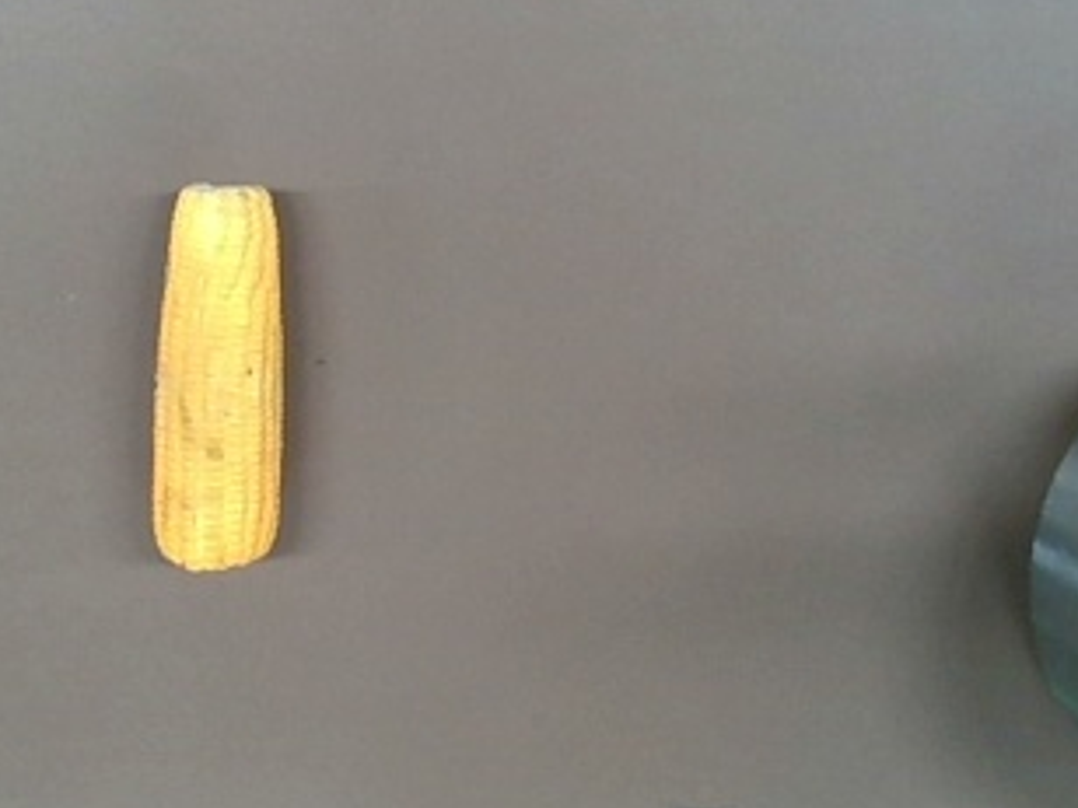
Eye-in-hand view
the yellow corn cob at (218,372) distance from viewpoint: 52.0 cm
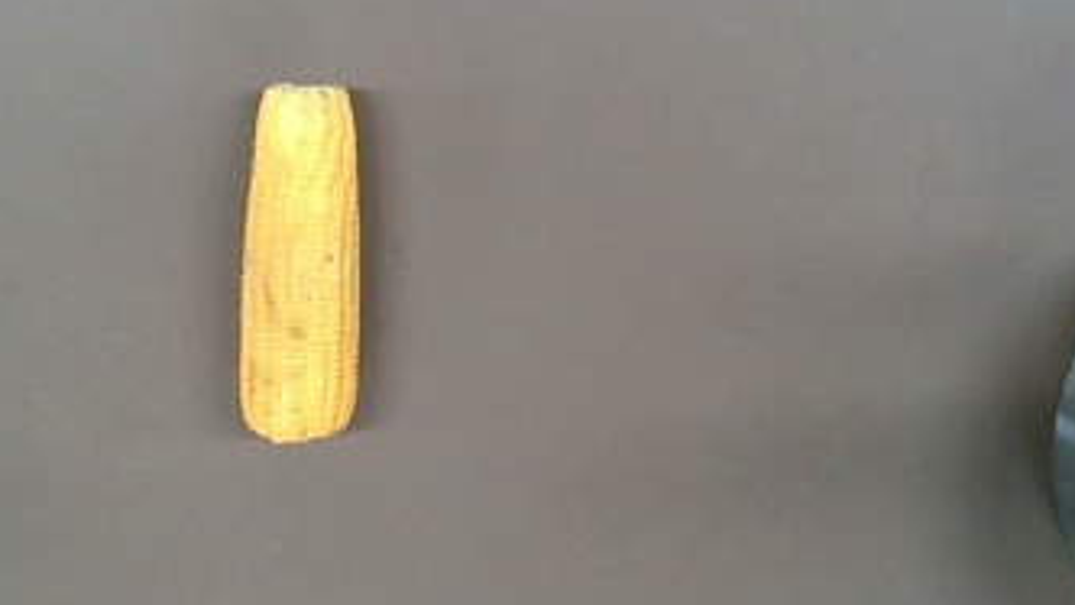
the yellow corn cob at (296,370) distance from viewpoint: 52.7 cm
